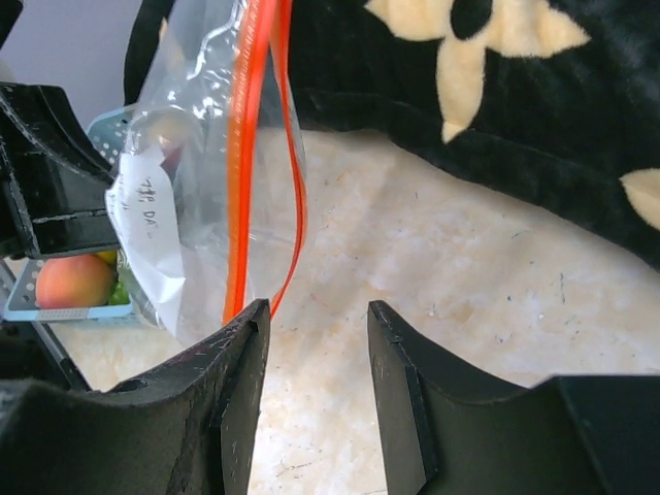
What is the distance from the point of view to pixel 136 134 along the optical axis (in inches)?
6.37

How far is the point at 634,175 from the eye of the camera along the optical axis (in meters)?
0.244

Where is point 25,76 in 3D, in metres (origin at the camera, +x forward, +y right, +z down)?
(0.645, -0.492, -0.281)

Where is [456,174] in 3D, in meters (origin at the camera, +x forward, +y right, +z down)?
(0.329, 0.103, -0.062)

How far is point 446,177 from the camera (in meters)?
0.392

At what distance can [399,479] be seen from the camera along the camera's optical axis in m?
0.093

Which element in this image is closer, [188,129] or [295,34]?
[188,129]

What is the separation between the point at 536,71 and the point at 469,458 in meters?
0.270

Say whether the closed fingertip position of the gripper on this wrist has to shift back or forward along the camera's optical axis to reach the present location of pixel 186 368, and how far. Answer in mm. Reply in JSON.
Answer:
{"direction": "back", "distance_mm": 65}

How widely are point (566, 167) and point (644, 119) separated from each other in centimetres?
5.3

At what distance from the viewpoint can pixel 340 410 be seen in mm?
333

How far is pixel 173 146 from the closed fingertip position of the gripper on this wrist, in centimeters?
8.7

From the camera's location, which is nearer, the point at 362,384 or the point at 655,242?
the point at 655,242

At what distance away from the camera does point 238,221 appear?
0.156m

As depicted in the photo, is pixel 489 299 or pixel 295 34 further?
pixel 295 34

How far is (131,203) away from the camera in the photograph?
6.73 inches

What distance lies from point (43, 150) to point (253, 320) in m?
0.187

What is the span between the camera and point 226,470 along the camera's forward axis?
80mm

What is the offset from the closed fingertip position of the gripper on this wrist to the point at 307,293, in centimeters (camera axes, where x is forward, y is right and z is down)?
(24.7, -1.8, 2.1)

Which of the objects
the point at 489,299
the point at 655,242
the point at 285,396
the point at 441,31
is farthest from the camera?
the point at 285,396

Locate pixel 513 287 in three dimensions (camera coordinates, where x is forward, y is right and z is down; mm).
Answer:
(323, 147, 29)

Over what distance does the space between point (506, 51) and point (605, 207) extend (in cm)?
12.1

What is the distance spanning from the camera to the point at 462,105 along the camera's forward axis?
0.303 m

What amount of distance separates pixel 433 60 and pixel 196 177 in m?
0.215

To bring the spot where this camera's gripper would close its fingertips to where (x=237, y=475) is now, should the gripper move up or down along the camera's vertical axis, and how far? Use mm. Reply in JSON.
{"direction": "down", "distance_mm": 31}

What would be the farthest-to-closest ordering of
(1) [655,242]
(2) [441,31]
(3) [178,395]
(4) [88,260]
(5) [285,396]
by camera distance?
1. (4) [88,260]
2. (5) [285,396]
3. (2) [441,31]
4. (1) [655,242]
5. (3) [178,395]

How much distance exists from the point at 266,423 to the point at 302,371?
0.177 ft
